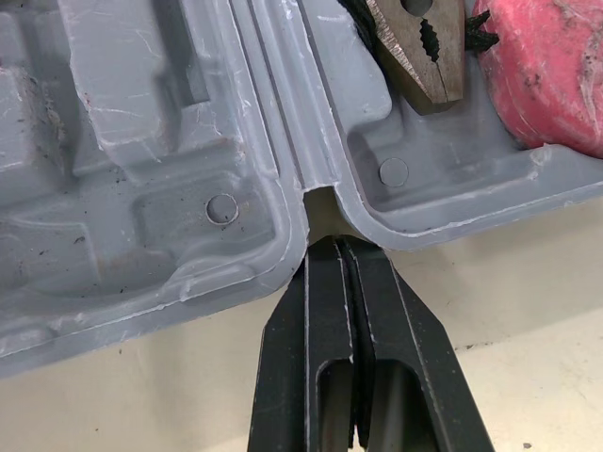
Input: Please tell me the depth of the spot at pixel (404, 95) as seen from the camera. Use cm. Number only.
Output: 10.4
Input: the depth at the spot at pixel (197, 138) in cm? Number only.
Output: 10.2
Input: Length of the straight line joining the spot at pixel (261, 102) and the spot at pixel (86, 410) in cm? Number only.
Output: 10.4
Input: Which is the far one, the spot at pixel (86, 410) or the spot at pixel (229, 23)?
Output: spot at pixel (86, 410)
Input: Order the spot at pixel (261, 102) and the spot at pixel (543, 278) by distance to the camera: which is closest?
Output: spot at pixel (261, 102)
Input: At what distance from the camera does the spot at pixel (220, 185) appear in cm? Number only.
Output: 11.1
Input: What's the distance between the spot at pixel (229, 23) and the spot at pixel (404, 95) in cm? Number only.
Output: 5.0
